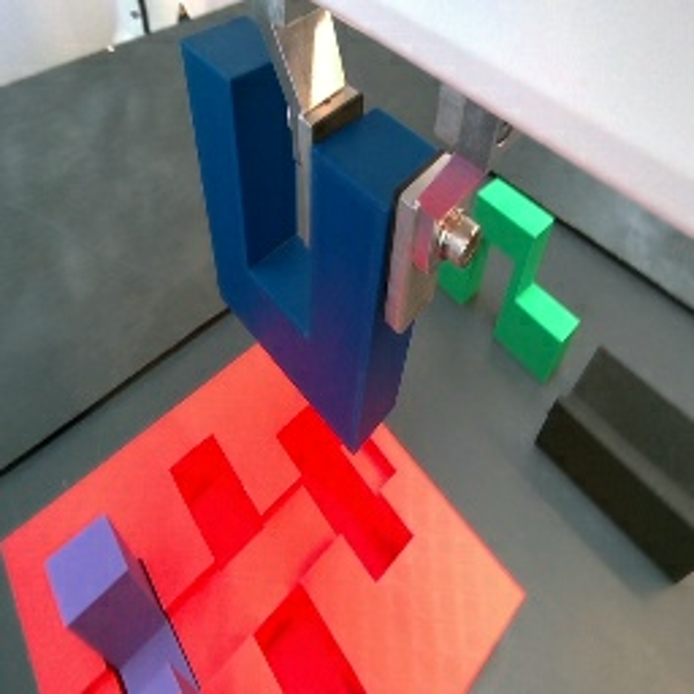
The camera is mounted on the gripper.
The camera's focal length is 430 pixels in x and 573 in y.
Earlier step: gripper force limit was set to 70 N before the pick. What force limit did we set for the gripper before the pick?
The gripper force limit was set to 70 N.
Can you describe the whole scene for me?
A metal gripper holds a blue U-shaped block over a red board with cut-out recesses, and a purple block sits on the board at the lower left. A green angular block and a black block rest on the grey surface to the right. The background is a dark grey panel with some white at the top.
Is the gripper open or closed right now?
Closed on a blue block
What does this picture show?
A gripper is holding a blue U-shaped block above a red board with recesses, with other coloured blocks nearby.
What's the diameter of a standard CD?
A standard CD is 120 mm across.
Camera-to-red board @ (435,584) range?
0.255 m
